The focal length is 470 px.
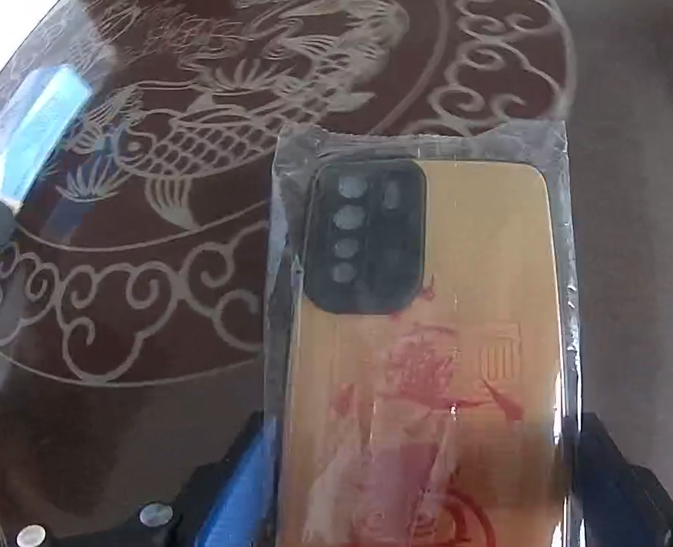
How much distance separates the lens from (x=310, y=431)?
0.098 metres

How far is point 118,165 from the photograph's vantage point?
187 millimetres

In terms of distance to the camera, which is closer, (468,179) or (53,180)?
(468,179)

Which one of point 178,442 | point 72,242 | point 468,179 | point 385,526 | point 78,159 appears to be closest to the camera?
point 385,526

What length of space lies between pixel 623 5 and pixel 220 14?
214 millimetres

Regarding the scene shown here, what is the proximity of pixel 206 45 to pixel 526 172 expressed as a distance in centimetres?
17.6

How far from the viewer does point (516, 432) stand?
89 mm

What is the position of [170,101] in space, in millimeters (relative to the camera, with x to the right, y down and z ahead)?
(-79, -78, 197)

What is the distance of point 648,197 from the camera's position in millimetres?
138

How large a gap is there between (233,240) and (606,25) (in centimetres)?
19.7

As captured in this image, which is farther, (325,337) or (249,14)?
(249,14)

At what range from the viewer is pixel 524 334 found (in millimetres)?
97

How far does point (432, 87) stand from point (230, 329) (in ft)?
0.386

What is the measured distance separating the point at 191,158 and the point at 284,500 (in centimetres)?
13.5

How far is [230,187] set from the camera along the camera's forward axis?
0.553ft

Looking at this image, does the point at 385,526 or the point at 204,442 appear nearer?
the point at 385,526

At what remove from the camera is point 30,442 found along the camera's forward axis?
5.65 inches

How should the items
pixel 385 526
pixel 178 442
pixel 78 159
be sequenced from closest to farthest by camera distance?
pixel 385 526 → pixel 178 442 → pixel 78 159

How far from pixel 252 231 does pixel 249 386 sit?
52 millimetres

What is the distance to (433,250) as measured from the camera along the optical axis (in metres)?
0.108

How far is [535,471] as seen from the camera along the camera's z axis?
3.35 inches

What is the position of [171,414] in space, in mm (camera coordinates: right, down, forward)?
(-54, 43, 138)

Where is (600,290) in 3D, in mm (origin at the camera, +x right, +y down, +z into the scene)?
(81, 5, 128)
